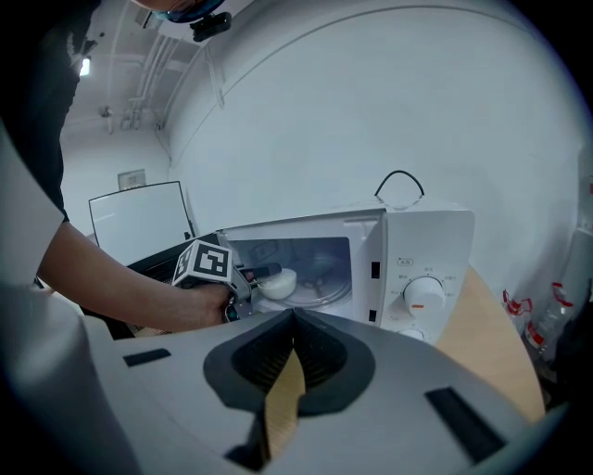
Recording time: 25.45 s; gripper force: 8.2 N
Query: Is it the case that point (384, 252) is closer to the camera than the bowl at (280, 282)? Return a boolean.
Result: True
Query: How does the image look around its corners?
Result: The corners are dark, with the curved distortion of a wide-angle lens.
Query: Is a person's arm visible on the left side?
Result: Yes, it is.
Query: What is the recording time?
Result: 25.45 s
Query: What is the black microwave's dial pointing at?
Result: The microwave is white, not black.
